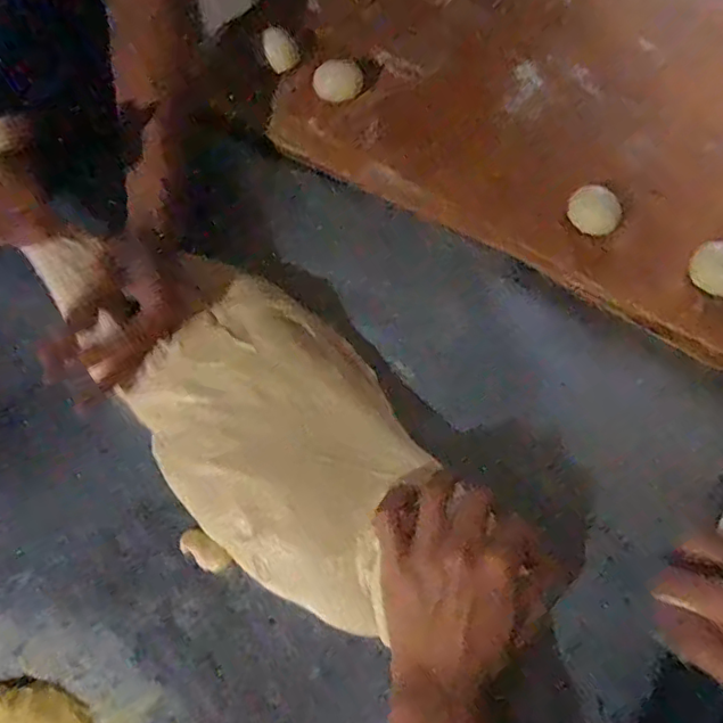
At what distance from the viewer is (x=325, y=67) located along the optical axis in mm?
629

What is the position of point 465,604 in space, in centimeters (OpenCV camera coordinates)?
(6.2, 14.6, 37.8)

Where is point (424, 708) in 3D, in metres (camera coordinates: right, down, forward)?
(0.036, 0.199, 0.359)

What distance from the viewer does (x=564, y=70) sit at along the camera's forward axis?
0.642m

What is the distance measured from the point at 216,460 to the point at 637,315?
36.5 cm

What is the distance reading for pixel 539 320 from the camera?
546 mm

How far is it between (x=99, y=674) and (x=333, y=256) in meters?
0.369

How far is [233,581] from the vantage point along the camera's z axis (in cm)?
44.1

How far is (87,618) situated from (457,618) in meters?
0.250

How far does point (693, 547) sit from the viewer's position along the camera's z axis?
371 mm

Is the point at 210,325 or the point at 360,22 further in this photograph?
the point at 360,22

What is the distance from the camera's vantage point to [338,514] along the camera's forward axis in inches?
16.73

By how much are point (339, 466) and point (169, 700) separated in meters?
0.185

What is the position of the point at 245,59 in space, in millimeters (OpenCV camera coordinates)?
(-111, -289, 611)

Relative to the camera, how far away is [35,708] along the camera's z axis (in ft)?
1.305

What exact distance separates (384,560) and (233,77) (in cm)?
47.4

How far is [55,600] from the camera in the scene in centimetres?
43.6

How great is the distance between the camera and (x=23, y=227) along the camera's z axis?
50.5 centimetres

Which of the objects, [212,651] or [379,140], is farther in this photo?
[379,140]

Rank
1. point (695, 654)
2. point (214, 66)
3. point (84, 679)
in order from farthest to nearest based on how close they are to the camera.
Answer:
point (214, 66)
point (84, 679)
point (695, 654)

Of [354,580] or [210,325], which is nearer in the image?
[354,580]

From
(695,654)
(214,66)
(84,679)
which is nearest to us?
(695,654)

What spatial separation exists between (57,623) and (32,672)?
0.031 m
